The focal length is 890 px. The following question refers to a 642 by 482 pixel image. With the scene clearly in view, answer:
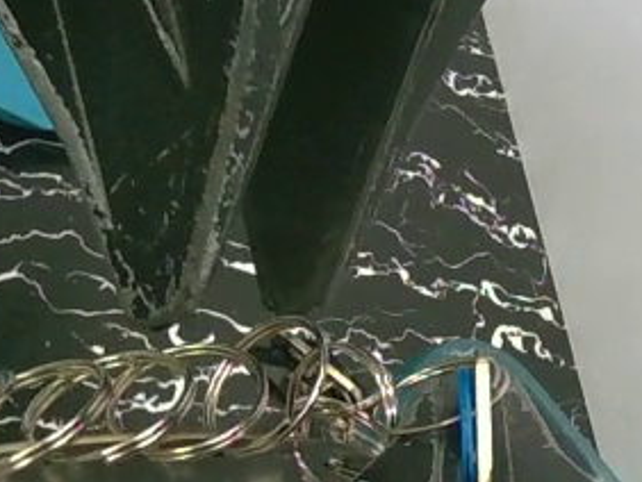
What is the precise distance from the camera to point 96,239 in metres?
0.520

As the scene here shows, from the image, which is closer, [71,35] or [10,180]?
[71,35]

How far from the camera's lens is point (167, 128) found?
0.130 m

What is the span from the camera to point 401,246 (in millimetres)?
683

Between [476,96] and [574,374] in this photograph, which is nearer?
[574,374]

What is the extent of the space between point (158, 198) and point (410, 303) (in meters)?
0.543

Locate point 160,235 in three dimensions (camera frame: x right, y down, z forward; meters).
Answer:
(-0.022, -0.001, 0.132)

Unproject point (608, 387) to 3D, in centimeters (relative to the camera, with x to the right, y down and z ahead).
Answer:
(25.0, 12.8, 74.5)

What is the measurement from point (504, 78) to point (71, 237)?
52.0cm

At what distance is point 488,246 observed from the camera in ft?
2.487

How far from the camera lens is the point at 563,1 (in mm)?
842

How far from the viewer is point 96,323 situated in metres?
0.498

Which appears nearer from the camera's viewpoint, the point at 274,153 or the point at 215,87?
the point at 215,87

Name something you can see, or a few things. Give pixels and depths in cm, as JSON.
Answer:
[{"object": "thin blue-headed key", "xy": [470, 408], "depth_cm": 11.9}]

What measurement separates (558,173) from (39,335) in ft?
1.680

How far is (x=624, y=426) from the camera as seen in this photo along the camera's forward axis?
0.728m

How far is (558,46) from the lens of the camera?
2.757 ft
